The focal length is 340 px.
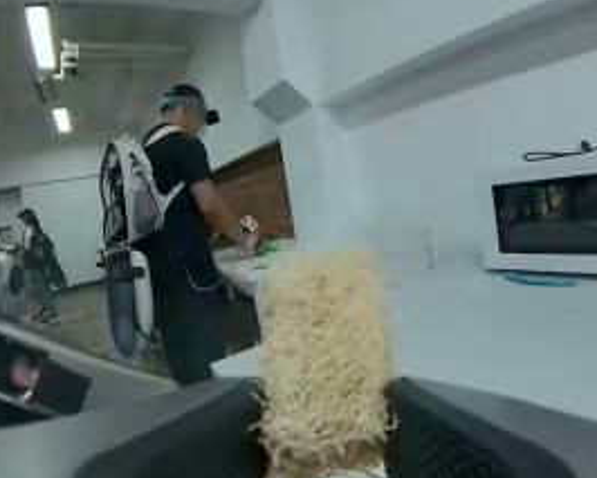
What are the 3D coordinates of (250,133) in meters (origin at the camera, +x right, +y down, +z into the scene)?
(-0.372, -0.797, 2.486)

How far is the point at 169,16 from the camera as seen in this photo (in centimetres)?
304.0

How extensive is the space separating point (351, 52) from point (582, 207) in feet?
4.00

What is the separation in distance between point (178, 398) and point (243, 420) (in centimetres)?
2.1

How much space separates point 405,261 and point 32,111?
6.37m

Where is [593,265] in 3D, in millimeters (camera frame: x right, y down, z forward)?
(579, 63, 535)

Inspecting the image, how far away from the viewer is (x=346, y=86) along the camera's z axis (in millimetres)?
1478

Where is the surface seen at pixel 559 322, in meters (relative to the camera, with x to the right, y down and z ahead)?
(0.408, 0.138, 0.445)

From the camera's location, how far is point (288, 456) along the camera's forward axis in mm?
100

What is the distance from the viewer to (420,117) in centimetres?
134.2

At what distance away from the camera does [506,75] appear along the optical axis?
0.99m

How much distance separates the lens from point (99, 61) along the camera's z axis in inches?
120.19

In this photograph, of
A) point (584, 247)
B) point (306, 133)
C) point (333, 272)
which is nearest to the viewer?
point (333, 272)

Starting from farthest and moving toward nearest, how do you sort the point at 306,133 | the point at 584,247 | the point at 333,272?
the point at 306,133 > the point at 584,247 > the point at 333,272

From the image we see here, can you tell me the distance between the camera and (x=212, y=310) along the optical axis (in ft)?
4.27

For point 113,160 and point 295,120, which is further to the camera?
point 295,120

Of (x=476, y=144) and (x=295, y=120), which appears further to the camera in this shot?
(x=295, y=120)

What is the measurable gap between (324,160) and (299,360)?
1645 mm

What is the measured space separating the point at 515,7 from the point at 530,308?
2.981ft

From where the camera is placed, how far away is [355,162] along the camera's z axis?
174.5cm

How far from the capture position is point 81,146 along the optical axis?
5.21 meters

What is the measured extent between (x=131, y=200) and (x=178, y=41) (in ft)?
9.91

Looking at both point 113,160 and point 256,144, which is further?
point 256,144
